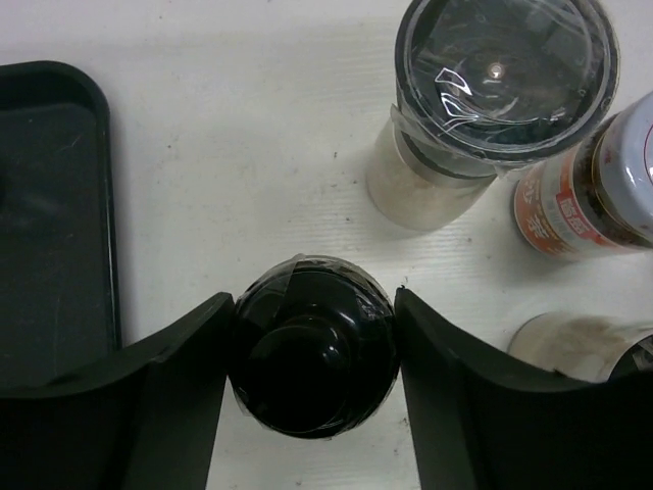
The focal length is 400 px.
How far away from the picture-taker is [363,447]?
0.226m

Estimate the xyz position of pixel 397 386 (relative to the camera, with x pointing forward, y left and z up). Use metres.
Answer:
(0.229, -0.040, -0.079)

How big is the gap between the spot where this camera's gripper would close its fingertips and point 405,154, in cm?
6.7

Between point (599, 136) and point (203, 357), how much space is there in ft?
0.559

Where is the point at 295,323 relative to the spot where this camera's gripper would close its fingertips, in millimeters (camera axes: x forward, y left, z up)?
(-44, 4, 0)

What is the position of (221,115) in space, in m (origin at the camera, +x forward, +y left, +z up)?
(0.249, 0.066, 0.083)

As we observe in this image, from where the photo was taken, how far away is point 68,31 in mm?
257

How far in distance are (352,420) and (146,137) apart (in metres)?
0.217

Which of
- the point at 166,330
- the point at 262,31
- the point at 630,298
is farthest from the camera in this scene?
the point at 262,31

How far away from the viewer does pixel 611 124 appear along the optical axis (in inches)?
6.12

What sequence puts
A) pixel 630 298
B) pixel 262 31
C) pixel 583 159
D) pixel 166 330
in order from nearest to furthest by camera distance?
pixel 166 330 < pixel 583 159 < pixel 630 298 < pixel 262 31

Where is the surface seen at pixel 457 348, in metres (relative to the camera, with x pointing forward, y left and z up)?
(0.089, -0.029, -0.022)

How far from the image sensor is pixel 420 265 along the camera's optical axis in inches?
9.30

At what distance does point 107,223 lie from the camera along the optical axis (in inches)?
8.66

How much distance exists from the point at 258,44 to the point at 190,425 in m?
0.232

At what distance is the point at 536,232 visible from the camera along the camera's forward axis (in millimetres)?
216

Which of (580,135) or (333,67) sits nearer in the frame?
(580,135)

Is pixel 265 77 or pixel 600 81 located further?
pixel 265 77

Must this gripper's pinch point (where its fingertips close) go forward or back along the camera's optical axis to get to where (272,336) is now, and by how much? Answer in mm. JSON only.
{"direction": "back", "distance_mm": 46}

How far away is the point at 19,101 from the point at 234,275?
0.570ft

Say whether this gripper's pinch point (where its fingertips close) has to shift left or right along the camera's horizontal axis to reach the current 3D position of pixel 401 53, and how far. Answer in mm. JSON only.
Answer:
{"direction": "right", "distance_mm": 26}

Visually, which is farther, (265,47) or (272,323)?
(265,47)

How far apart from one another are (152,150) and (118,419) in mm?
214

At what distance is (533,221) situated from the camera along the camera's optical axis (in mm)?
214

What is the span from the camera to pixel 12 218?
24.5 cm

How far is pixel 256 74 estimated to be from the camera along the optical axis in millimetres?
251

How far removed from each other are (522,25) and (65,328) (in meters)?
0.269
